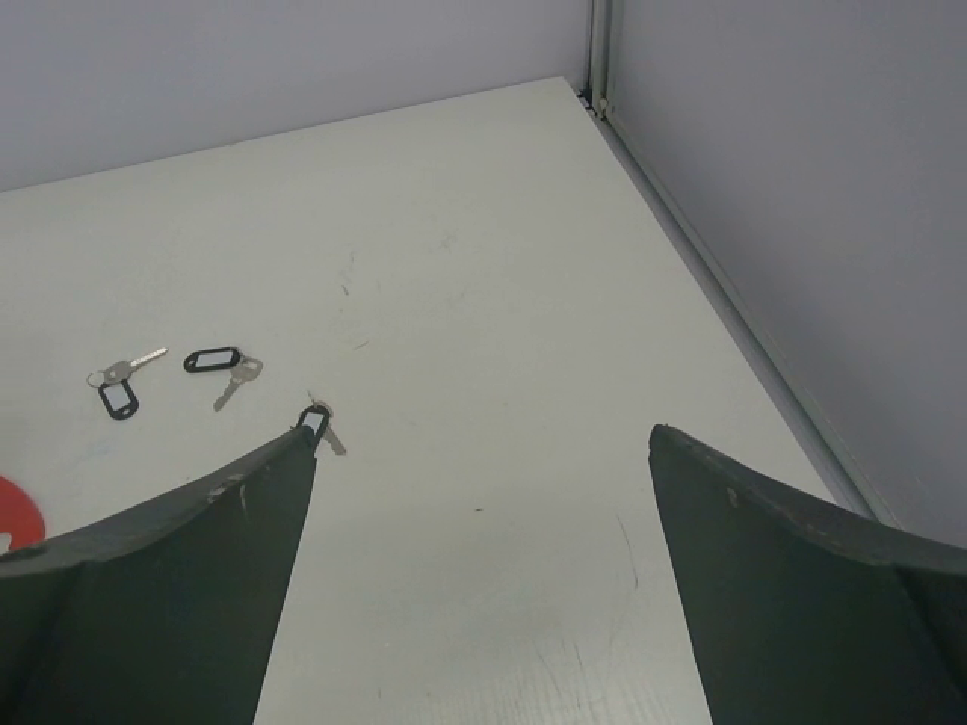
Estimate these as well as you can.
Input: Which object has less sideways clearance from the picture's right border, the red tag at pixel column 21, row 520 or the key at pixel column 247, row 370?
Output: the key
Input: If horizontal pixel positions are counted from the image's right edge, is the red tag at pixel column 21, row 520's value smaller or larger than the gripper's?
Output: larger
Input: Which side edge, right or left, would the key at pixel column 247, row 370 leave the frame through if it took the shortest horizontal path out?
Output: left
